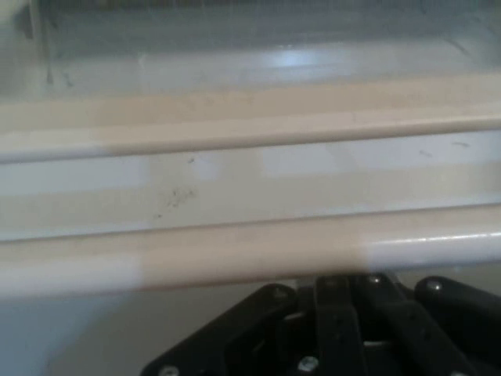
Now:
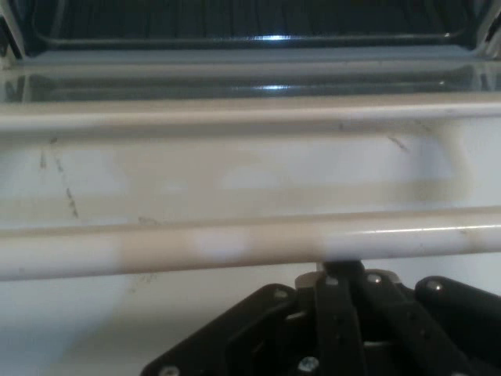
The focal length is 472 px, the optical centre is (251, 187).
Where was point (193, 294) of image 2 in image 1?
[226, 218]
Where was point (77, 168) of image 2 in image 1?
[89, 85]
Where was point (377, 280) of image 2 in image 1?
on the gripper
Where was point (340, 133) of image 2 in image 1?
[388, 37]
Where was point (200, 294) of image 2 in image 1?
[233, 218]
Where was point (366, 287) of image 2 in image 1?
on the gripper
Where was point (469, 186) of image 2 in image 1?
out of view
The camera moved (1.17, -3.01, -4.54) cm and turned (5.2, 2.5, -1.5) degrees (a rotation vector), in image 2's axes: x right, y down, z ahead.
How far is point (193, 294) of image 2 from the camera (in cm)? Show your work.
Same point in image 1: (226, 218)
Lens distortion: small
Corrected for the turn = (226, 218) rotated by (-5.2, -2.5, 1.5) degrees = (204, 261)
Parallax in y = 261 − 294 = -33 px
Pixels from centre = 261 − 187 = 74 px
Depth = (focal length × move down − pixels from centre × move ahead) / parallax = (472 × (-3.01) − 74 × (-4.54)) / (-33) = (-1420.72 − (-335.96)) / (-33) = -1084.76 / (-33) = 32.9 cm
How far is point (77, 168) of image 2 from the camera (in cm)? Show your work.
Same point in image 1: (89, 85)
Lens distortion: small
Corrected for the turn = (89, 85) rotated by (-5.2, -2.5, 1.5) degrees = (71, 123)
Parallax in y = 123 − 168 = -45 px
Pixels from centre = 123 − 187 = -64 px
Depth = (focal length × move down − pixels from centre × move ahead) / parallax = (472 × (-3.01) − (-64) × (-4.54)) / (-45) = (-1420.72 − 290.56) / (-45) = -1711.28 / (-45) = 38.0 cm
